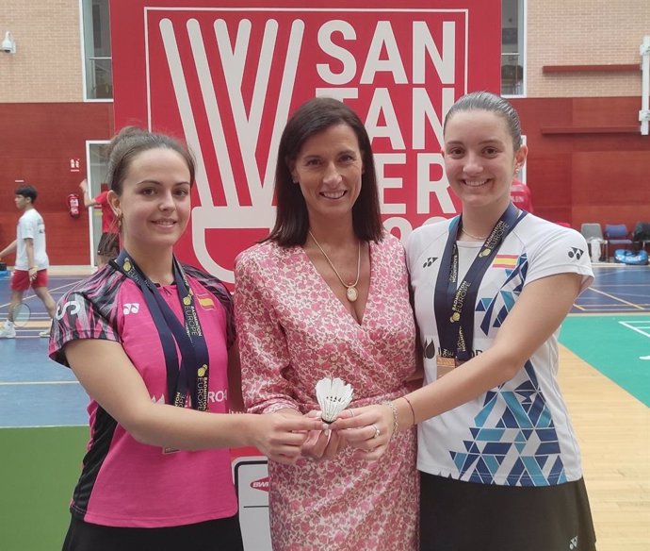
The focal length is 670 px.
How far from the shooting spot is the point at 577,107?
14.7 metres

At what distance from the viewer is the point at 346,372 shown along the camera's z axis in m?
1.52

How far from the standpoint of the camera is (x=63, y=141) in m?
14.3

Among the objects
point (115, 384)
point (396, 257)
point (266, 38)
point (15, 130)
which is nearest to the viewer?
point (115, 384)

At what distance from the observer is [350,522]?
1515 millimetres

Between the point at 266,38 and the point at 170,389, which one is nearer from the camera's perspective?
the point at 170,389

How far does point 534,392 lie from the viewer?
5.07 ft

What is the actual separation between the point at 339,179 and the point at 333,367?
0.44 meters

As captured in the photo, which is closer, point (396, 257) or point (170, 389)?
point (170, 389)

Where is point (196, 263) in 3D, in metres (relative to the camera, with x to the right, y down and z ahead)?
(-0.51, -0.05, 2.62)

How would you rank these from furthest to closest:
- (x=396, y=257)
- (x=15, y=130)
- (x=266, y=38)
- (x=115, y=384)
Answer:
(x=15, y=130)
(x=266, y=38)
(x=396, y=257)
(x=115, y=384)

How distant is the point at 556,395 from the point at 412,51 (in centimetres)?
150

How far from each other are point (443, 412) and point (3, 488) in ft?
9.14

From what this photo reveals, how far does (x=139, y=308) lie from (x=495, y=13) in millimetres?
1854

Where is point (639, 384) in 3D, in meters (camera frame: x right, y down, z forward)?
(2.62, 0.91, 5.55)

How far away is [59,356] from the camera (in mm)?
1444

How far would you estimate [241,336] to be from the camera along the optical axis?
61.4 inches

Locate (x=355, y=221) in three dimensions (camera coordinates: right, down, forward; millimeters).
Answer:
(79, -141, 1729)

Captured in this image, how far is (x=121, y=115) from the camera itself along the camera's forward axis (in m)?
2.47

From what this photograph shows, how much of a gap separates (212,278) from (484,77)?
144 centimetres

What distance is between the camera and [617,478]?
369cm

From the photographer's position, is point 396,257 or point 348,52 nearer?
point 396,257

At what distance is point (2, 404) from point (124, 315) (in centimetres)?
420
